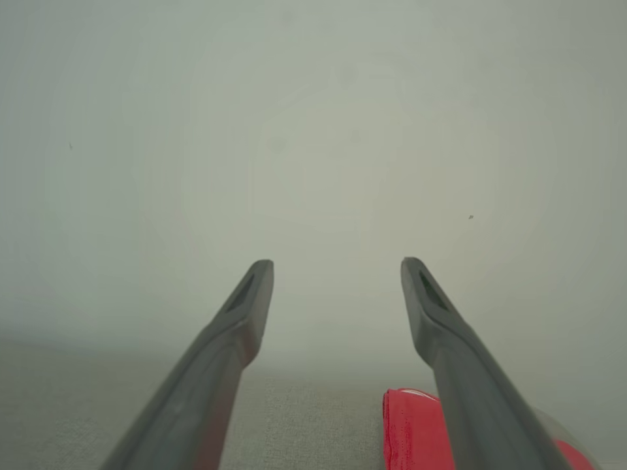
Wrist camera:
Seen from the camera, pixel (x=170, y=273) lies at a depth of 20.2 inches.
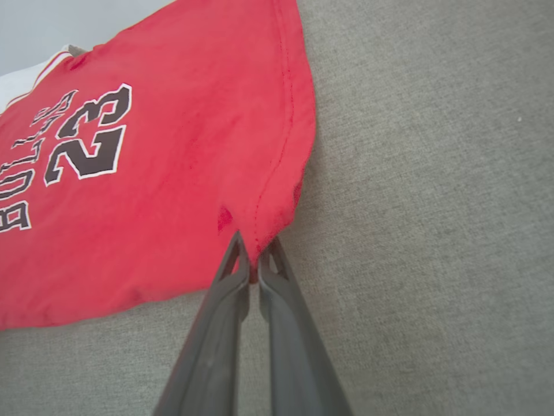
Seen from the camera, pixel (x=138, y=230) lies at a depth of 6.9 inches.
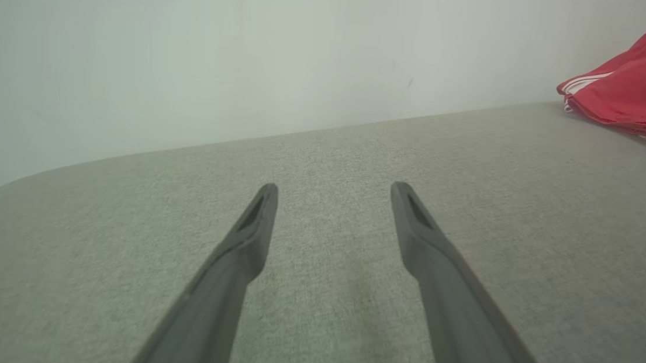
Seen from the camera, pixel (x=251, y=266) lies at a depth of 3.3 inches.
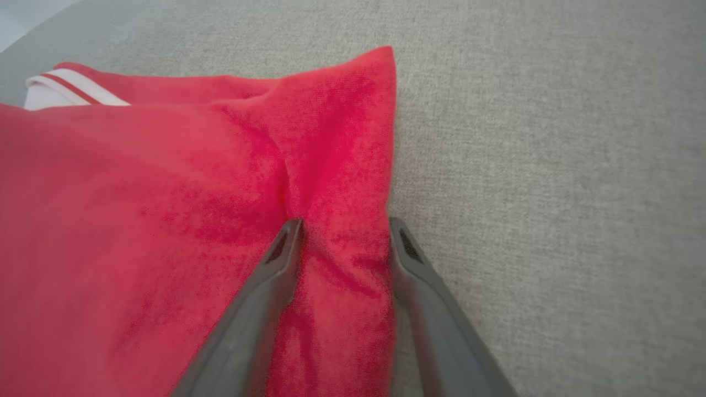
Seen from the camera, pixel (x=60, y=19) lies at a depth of 10.0 inches.
